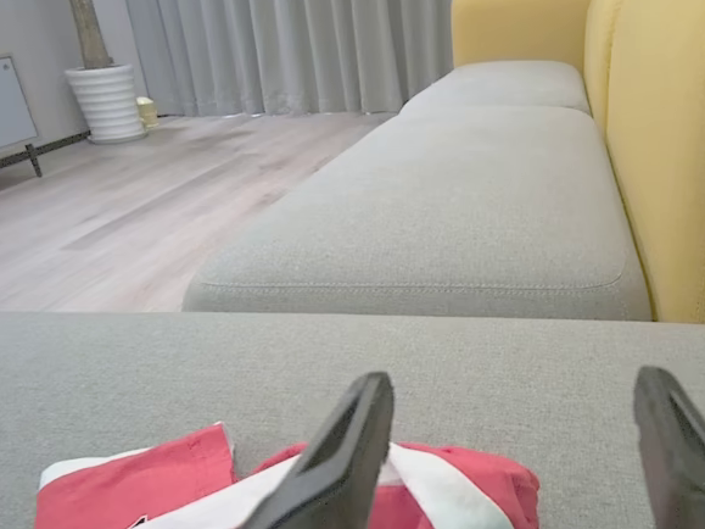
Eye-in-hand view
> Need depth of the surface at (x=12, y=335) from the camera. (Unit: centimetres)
60.4 cm
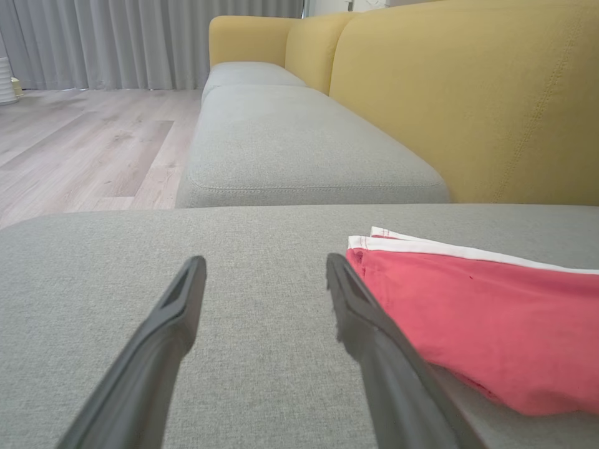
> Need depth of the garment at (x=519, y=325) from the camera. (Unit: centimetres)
22.7 cm
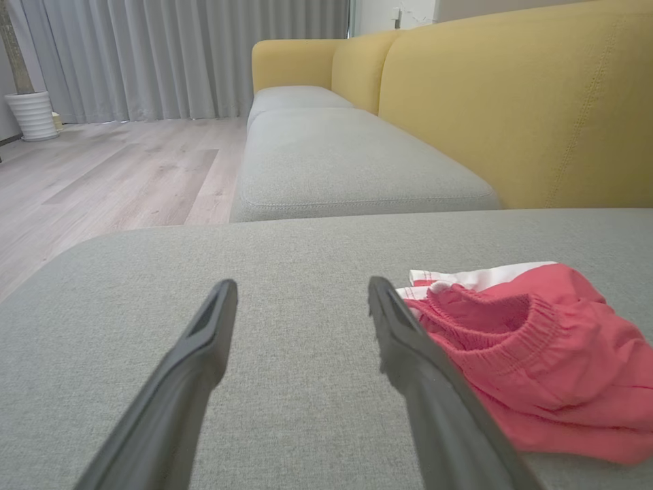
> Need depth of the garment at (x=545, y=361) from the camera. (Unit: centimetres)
18.0 cm
